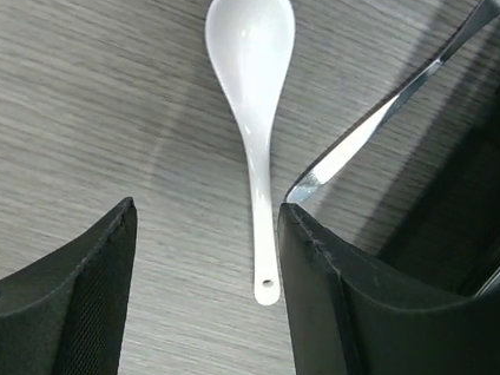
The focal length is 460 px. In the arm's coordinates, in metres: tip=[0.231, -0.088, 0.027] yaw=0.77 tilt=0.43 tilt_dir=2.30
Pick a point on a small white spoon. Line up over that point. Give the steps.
Small white spoon: at (251, 81)
Where the gripper would land: (210, 186)
Gap right in the picture ~ 0.014 m
Gap up in the picture ~ 0.040 m
Picture right, in the arm's axes = (cos(yaw), sin(yaw)) = (cos(0.77), sin(0.77)) = (0.718, 0.696)
Picture up, in the arm's axes = (-sin(yaw), cos(yaw)) = (-0.696, 0.718)
Move = gap right * picture right + gap up * picture up = 0.014 * (0.718, 0.696) + 0.040 * (-0.696, 0.718) = (-0.018, 0.038) m
New position = tip + move = (0.231, -0.088) + (-0.018, 0.038) = (0.213, -0.050) m
Length of the move = sqrt((-0.018)**2 + 0.038**2) = 0.042 m
Already lined up (within 0.02 m)? 0.042 >= 0.02, so no
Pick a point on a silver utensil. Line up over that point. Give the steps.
Silver utensil: at (397, 99)
Where the gripper would land: (210, 186)
Gap right in the picture ~ 0.061 m
Gap up in the picture ~ 0.033 m
Picture right, in the arm's axes = (cos(yaw), sin(yaw)) = (cos(0.77), sin(0.77)) = (0.718, 0.696)
Picture up, in the arm's axes = (-sin(yaw), cos(yaw)) = (-0.696, 0.718)
Move = gap right * picture right + gap up * picture up = 0.061 * (0.718, 0.696) + 0.033 * (-0.696, 0.718) = (0.021, 0.066) m
New position = tip + move = (0.231, -0.088) + (0.021, 0.066) = (0.252, -0.022) m
Length of the move = sqrt(0.021**2 + 0.066**2) = 0.069 m
Already lined up (within 0.02 m)? 0.069 >= 0.02, so no
